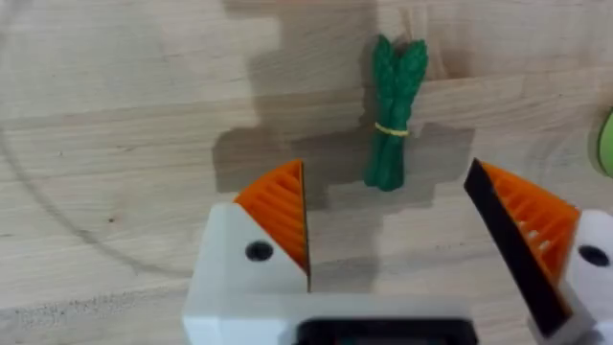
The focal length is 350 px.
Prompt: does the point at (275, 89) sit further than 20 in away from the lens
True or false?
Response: False.

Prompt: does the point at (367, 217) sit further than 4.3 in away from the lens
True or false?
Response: True.

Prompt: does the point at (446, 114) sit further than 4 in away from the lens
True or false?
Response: True.

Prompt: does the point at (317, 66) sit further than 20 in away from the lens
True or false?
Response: False.

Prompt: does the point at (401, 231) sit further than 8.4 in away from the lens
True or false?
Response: True.

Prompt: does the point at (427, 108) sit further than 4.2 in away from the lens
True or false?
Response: True.

